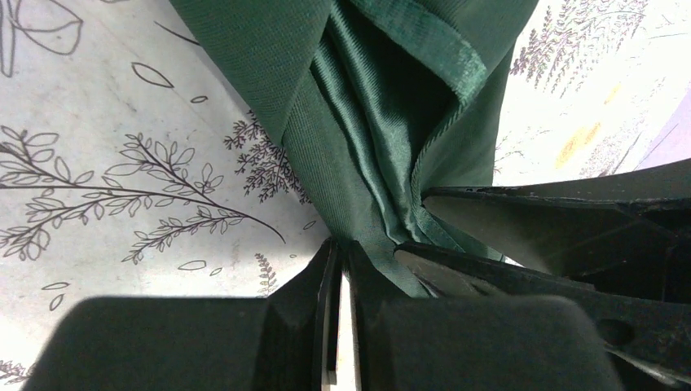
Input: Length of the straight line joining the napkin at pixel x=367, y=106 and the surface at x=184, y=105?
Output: 5.4 cm.
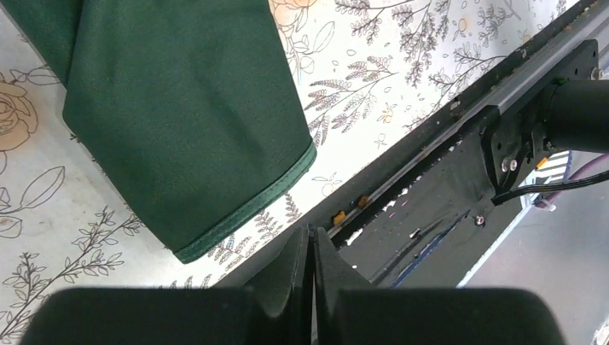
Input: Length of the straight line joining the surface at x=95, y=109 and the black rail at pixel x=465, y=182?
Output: 26.6 cm.
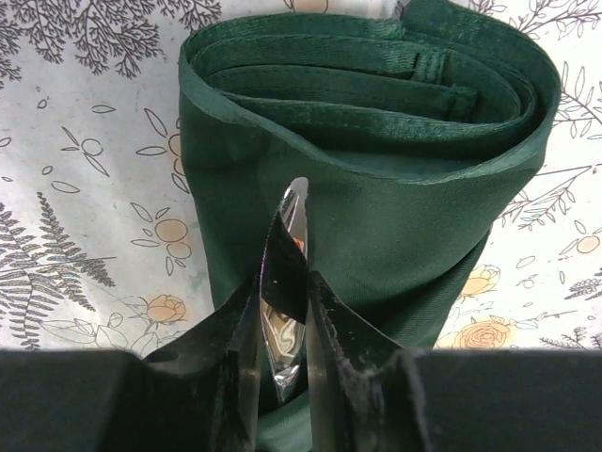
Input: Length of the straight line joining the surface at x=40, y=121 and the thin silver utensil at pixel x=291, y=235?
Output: 9.2 cm.
